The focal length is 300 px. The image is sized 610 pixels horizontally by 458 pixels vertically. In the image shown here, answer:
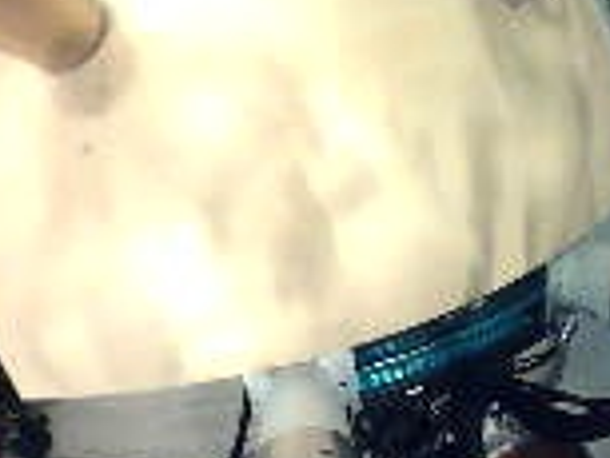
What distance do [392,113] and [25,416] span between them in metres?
2.022

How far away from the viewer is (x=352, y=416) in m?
0.395

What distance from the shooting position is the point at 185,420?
1121mm

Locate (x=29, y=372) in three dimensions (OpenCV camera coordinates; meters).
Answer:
(-0.366, 0.215, 0.267)

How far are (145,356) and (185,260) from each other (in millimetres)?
132

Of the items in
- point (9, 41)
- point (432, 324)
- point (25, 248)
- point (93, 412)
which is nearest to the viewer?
point (9, 41)

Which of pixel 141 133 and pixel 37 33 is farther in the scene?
pixel 141 133

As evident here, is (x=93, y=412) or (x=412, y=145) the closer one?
(x=412, y=145)

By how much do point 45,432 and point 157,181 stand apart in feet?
5.916

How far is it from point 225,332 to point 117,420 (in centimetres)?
135.1

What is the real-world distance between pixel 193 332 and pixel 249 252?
0.355 ft

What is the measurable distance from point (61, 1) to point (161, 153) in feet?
0.552

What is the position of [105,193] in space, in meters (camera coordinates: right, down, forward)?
(-0.197, -0.040, 0.255)

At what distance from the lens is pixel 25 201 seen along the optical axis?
23.6cm

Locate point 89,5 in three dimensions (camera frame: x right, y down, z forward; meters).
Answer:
(-0.172, -0.220, 0.188)

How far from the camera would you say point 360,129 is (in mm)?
291

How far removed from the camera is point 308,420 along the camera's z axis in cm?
26.0

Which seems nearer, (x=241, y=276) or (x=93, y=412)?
(x=241, y=276)

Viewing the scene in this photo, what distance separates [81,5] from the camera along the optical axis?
0.579 feet

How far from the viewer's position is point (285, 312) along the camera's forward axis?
0.306 metres

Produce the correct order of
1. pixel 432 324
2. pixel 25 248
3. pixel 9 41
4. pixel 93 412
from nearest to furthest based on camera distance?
pixel 9 41 → pixel 25 248 → pixel 432 324 → pixel 93 412

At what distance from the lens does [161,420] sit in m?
1.102

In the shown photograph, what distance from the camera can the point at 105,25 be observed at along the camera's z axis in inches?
8.93
